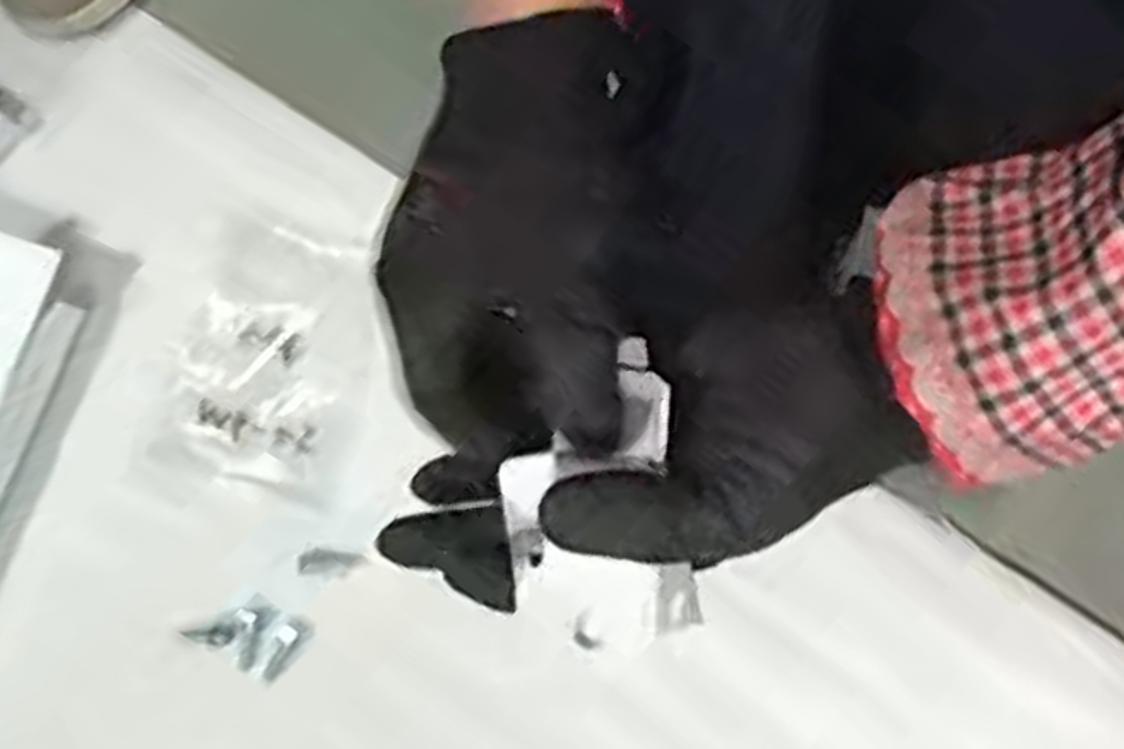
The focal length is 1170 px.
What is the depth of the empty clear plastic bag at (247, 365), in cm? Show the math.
Edge pixels: (309, 234), (239, 490)
True size ≈ 13.4 cm
Apparent size = √((309 − 239)² + (490 − 234)²) = 265 px
Distance = focal length × true size / apparent size = 1170 × 13.4 / 265 = 59.2 cm
